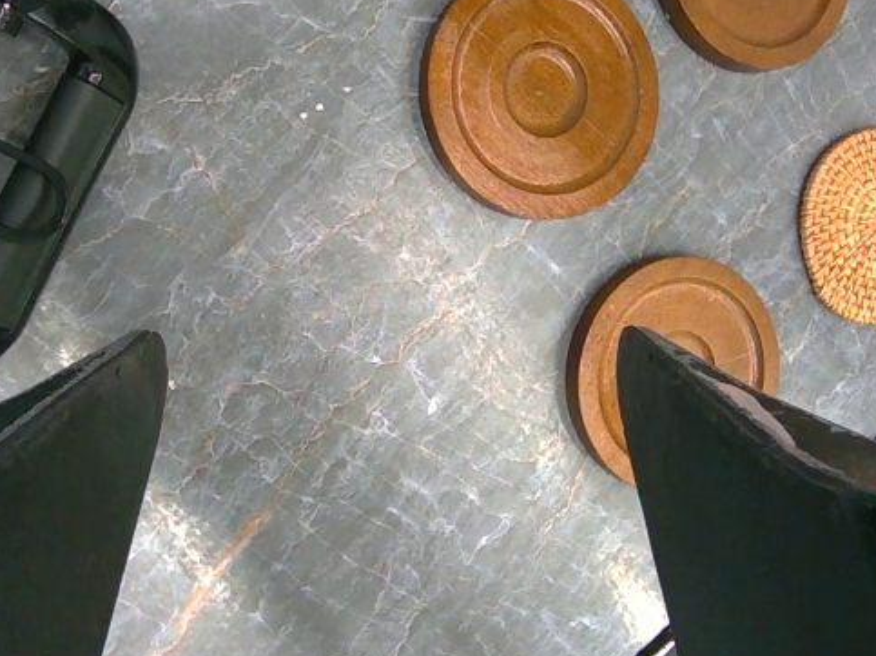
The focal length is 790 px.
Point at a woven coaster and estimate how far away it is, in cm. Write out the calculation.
Location: (873, 200)
Edge pixels: (875, 129), (875, 323)
Span in pixels = 323 − 129 = 194 px
Actual span ≈ 9.9 cm
Distance from the camera = focal length × actual span ÷ span in pixels = 790 × 9.9 ÷ 194 = 40.3 cm
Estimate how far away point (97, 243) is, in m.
0.289
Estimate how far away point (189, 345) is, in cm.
30.0
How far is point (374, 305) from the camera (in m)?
0.322
